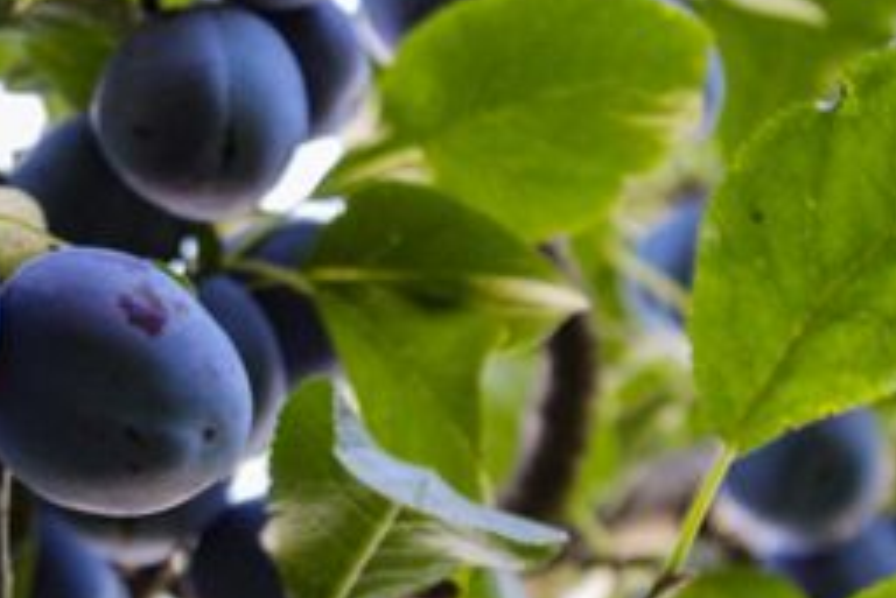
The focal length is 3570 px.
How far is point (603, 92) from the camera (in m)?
0.568
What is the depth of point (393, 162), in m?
0.587
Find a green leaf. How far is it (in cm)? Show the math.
Pixel: (540, 99)
Edge pixels: (344, 166), (705, 61)
Apparent size = √((705 - 344)² + (166 - 61)²) = 376 px
Physical size ≈ 6.0 cm
Depth = focal length · physical size / apparent size = 3570 · 6.0 / 376 = 57.0 cm
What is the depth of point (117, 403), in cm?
44.7
